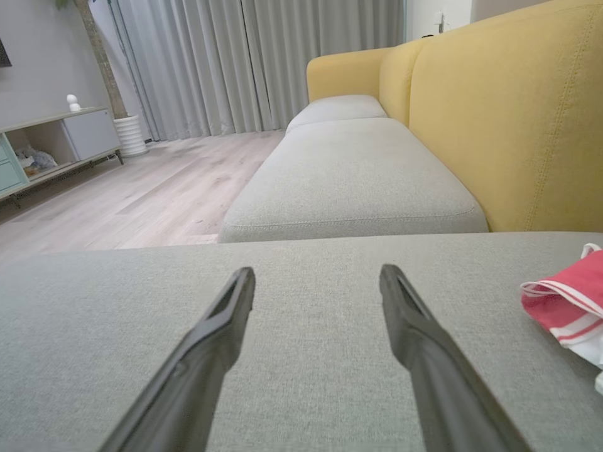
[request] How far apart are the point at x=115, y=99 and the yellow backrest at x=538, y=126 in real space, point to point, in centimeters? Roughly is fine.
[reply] 353 cm
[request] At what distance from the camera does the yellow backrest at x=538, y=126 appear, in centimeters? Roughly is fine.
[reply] 48 cm
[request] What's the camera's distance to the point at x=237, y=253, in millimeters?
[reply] 449 mm
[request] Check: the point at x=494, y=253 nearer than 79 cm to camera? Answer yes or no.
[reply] yes
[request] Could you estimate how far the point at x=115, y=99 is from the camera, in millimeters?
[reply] 3085 mm
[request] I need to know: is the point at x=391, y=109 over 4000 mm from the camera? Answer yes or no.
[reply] no
